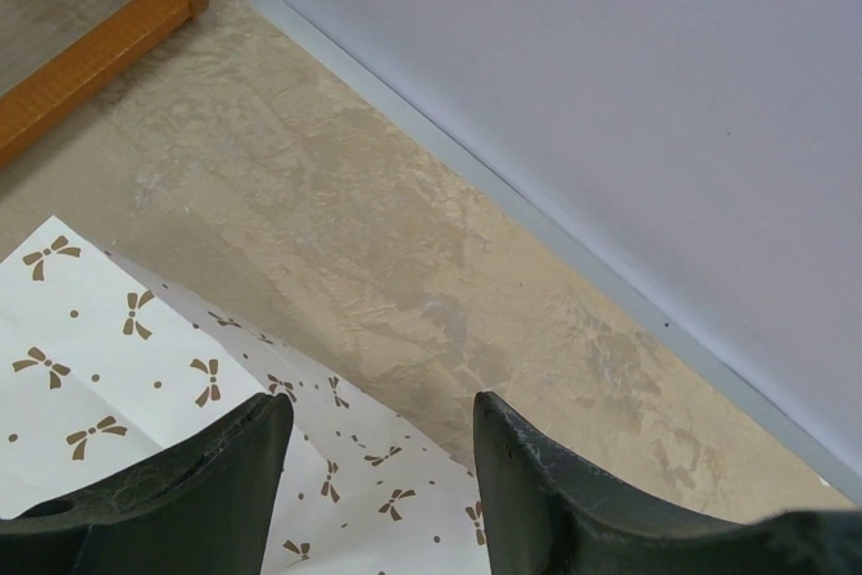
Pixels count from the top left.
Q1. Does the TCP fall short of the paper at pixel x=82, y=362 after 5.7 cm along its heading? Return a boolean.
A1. False

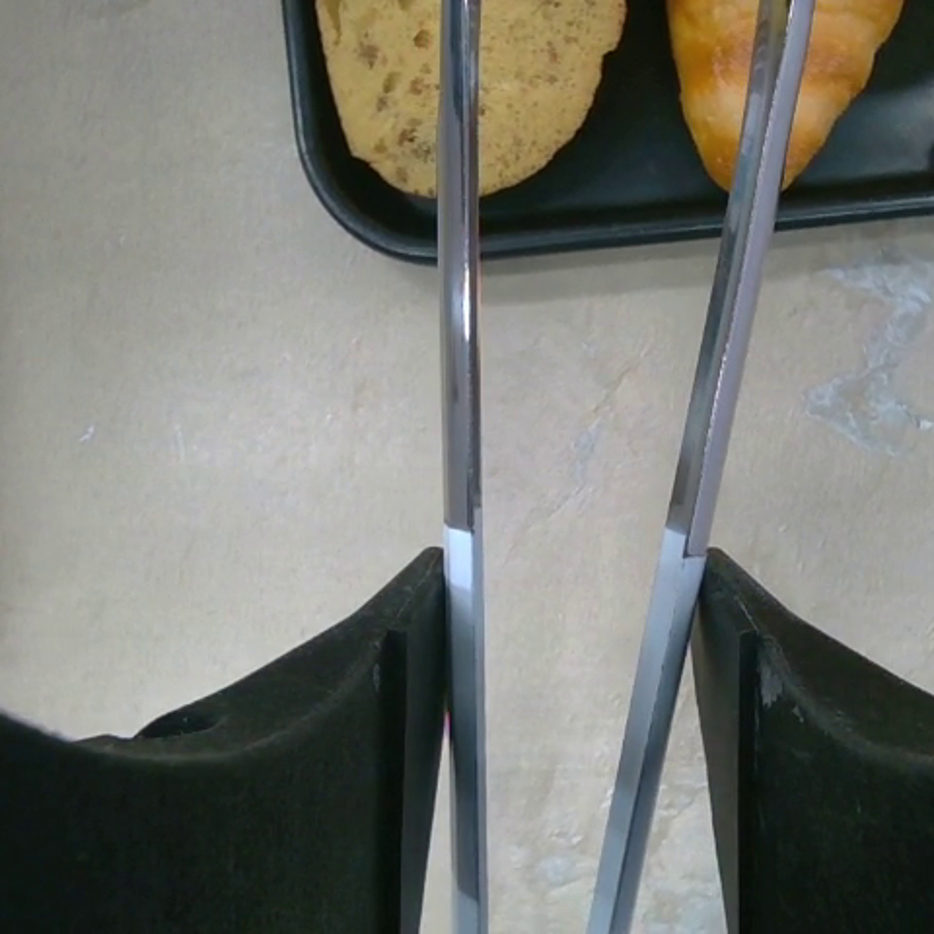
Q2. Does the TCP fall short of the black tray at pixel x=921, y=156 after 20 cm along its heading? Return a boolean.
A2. False

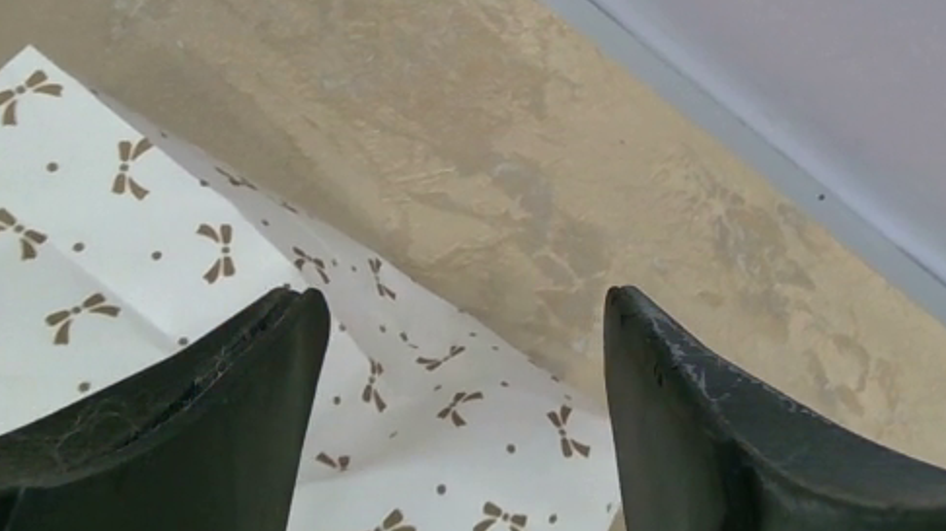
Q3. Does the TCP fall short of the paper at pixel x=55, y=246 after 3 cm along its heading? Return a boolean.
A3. True

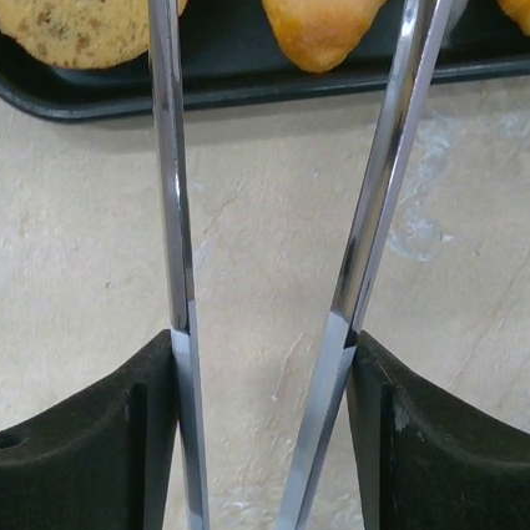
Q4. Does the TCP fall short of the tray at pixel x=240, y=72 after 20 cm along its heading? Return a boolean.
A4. False

